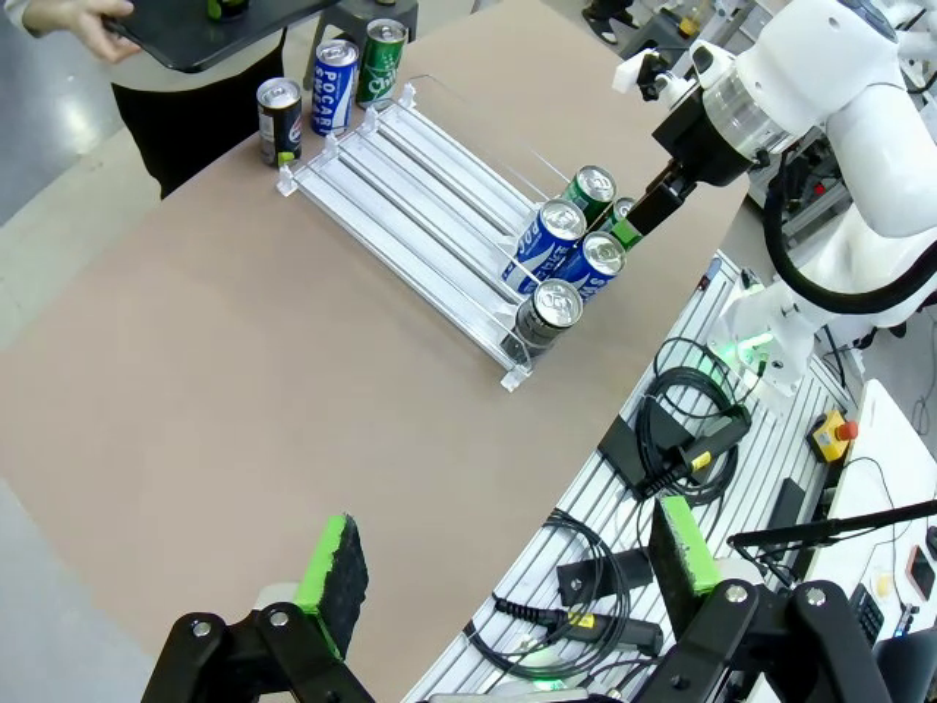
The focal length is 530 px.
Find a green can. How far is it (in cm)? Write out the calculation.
Position in the image: (590, 189)
Edges: (575, 177), (607, 208)
Apparent span = sqrt((607 - 575)^2 + (208 - 177)^2) = 45 px
Actual span: about 4.9 cm
Depth = focal length * actual span / apparent span = 530 * 4.9 / 45 = 57.7 cm
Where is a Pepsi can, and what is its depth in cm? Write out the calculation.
Position in the image: (558, 226)
Edges: (525, 232), (562, 260)
Apparent span = sqrt((562 - 525)^2 + (260 - 232)^2) = 46 px
Actual span: about 5.0 cm
Depth = focal length * actual span / apparent span = 530 * 5.0 / 46 = 57.6 cm
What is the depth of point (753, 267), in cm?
212.1
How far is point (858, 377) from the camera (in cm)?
206.8
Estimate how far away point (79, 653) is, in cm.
99.6
